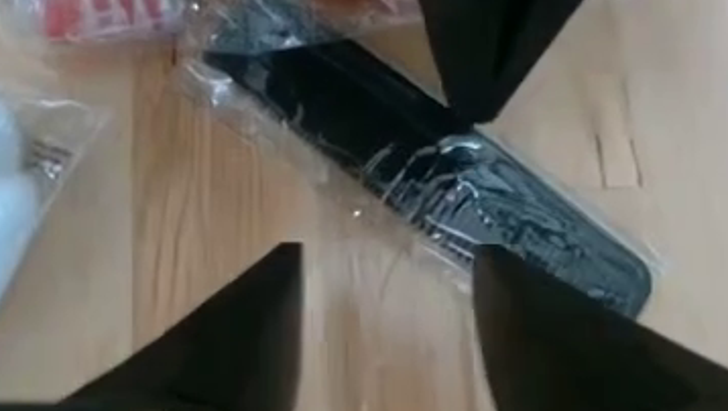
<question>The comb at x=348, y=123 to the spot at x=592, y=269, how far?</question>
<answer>Approximately 0.072 meters</answer>
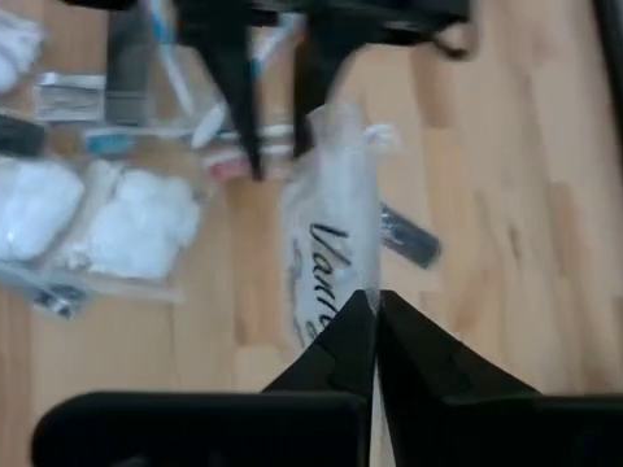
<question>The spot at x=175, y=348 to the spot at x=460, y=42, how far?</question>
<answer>Approximately 0.381 meters</answer>
